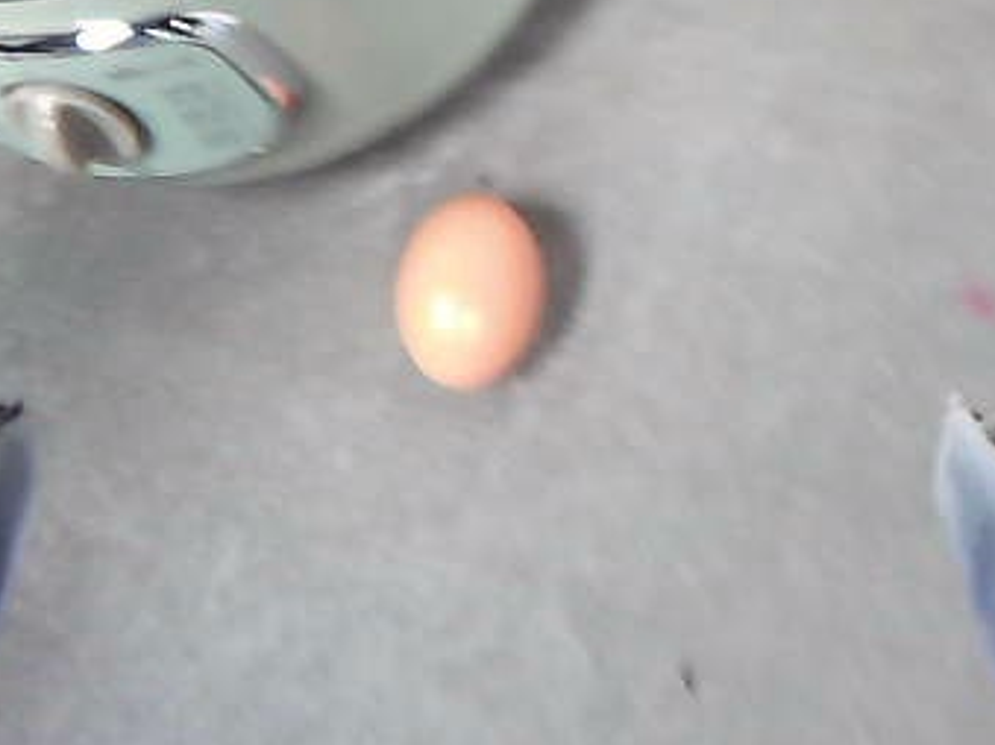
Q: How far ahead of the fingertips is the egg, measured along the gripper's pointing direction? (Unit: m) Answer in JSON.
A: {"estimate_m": 0.227}
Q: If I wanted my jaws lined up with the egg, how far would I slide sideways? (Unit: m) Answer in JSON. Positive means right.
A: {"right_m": -0.012}
